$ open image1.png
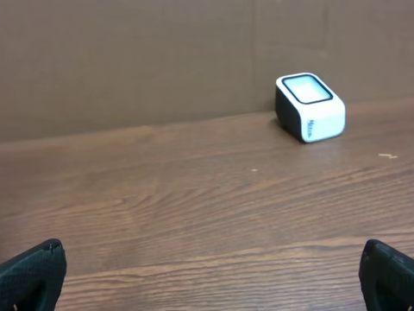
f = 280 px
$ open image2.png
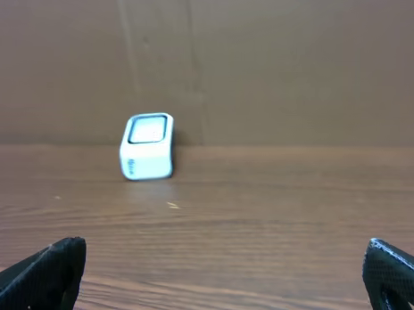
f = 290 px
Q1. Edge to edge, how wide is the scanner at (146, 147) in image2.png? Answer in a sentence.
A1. I'd put it at 0.096 m.

